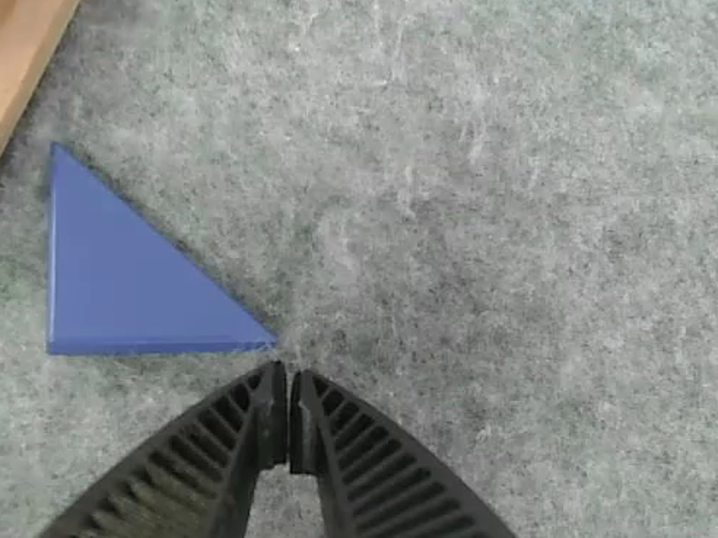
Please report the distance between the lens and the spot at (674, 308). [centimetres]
Approximately 20.3 centimetres.

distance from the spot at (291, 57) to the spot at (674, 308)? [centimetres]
Approximately 13.4 centimetres.

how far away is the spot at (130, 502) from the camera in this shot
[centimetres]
Approximately 8.9 centimetres.

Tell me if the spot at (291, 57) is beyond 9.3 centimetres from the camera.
Yes.

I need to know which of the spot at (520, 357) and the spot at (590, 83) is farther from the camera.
The spot at (590, 83).

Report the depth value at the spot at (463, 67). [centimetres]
Approximately 20.1 centimetres.

